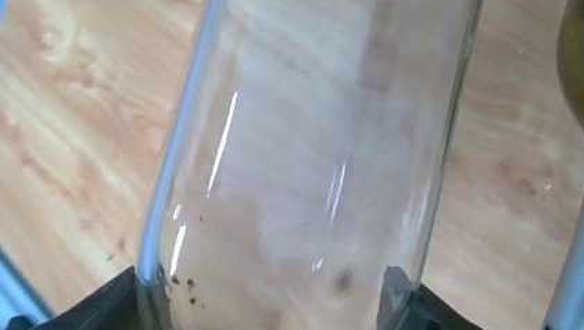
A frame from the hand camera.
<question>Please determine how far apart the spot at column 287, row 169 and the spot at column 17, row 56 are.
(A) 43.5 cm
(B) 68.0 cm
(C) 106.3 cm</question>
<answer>A</answer>
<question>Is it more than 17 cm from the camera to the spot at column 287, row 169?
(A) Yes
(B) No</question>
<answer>B</answer>
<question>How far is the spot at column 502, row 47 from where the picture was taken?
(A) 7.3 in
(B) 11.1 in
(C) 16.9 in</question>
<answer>B</answer>
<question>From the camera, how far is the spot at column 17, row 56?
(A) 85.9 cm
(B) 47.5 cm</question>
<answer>B</answer>
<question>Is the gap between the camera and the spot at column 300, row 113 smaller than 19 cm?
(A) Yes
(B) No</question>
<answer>A</answer>
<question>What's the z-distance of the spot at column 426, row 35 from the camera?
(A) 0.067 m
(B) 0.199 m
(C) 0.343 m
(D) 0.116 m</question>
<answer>D</answer>
